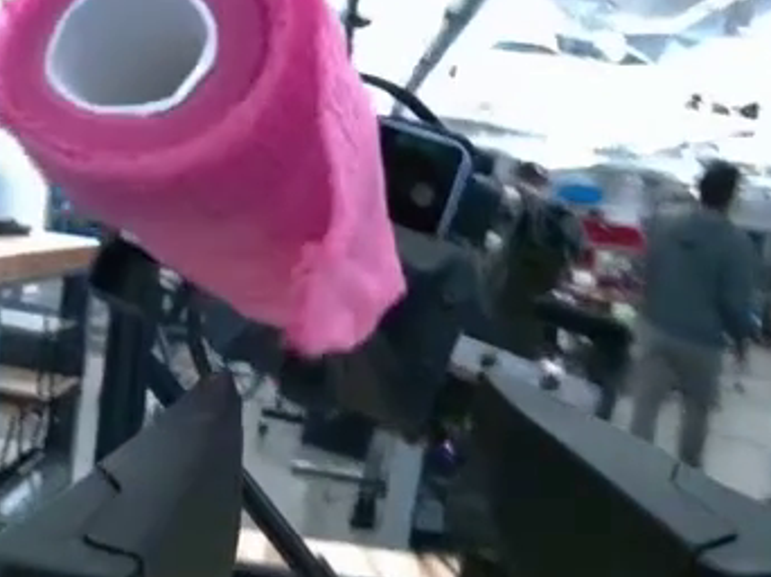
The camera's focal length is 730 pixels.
| the white hollow core at (120,39) left/right from fingers (m) | 0.03 to the left |
